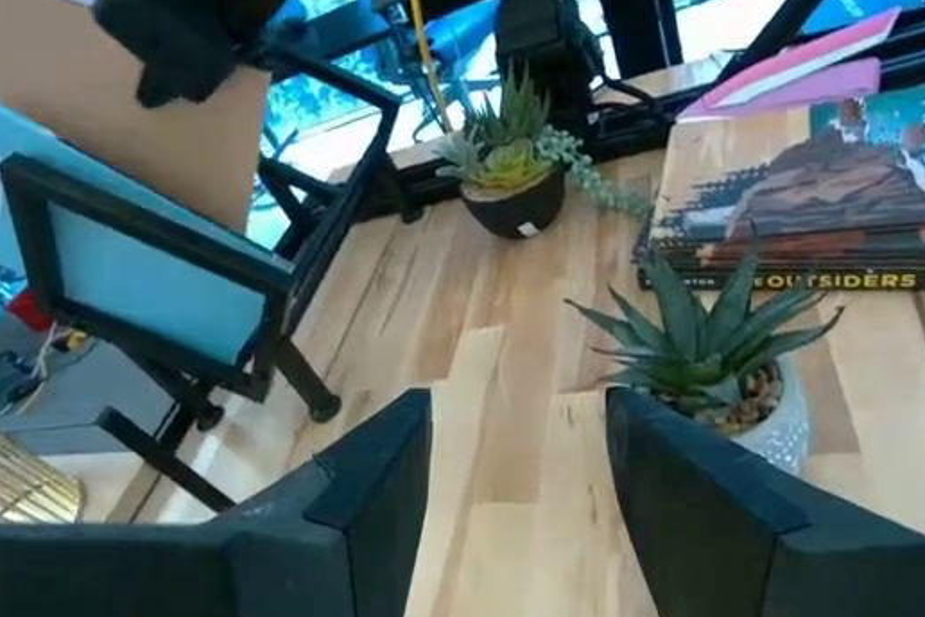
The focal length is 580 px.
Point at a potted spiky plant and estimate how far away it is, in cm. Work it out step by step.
Pixel: (511, 182)
Edges: (467, 111), (560, 208)
Apparent size = √((560 - 467)² + (208 - 111)²) = 134 px
Physical size ≈ 13.0 cm
Distance from the camera = focal length · physical size / apparent size = 580 · 13.0 / 134 = 56.3 cm
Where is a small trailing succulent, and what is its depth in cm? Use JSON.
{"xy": [506, 147], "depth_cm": 54.7}
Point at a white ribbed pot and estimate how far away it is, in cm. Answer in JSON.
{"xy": [777, 440], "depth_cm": 28.8}
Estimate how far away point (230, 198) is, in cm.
36.0
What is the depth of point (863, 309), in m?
0.38
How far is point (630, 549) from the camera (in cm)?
32.5
